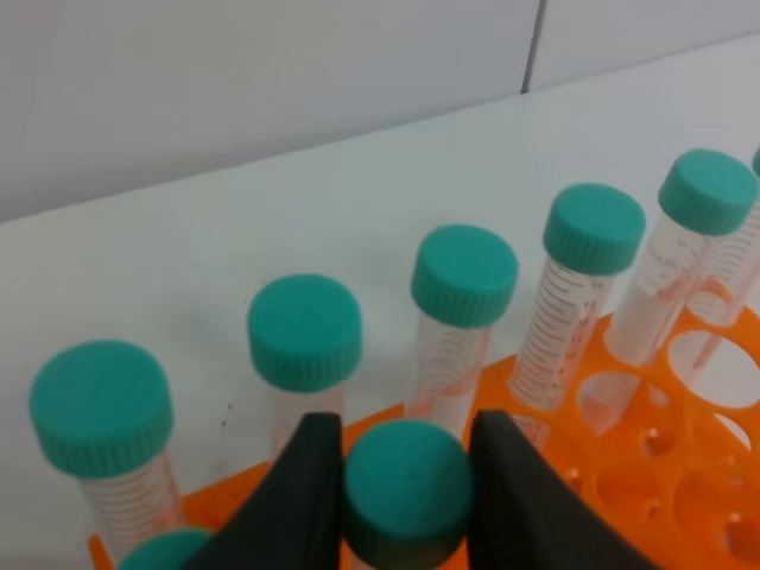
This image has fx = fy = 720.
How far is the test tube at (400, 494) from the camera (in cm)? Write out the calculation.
True size ≈ 1.8 cm
Endpoints: (346, 494), (472, 494)
Size in the image = 472 − 346 = 126 px
Distance = focal length × true size / size in the image = 720 × 1.8 / 126 = 10.3 cm
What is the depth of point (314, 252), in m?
0.36
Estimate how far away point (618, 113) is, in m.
0.48
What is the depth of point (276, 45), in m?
0.37
